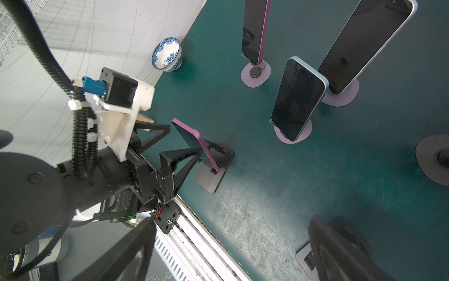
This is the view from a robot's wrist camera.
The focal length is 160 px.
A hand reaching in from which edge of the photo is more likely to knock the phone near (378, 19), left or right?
Right.
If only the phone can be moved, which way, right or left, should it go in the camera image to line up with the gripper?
Left.
